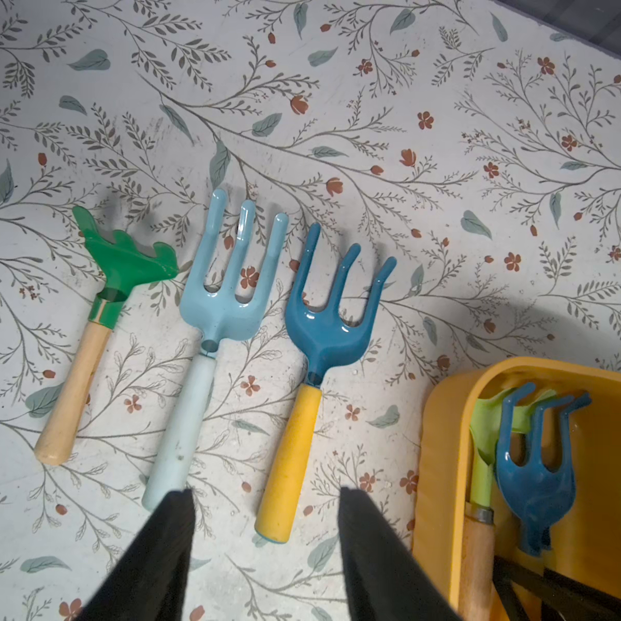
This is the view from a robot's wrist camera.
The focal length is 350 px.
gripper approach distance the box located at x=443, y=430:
121 mm
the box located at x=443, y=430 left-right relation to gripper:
right
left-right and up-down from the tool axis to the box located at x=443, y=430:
right by 128 mm / down by 93 mm
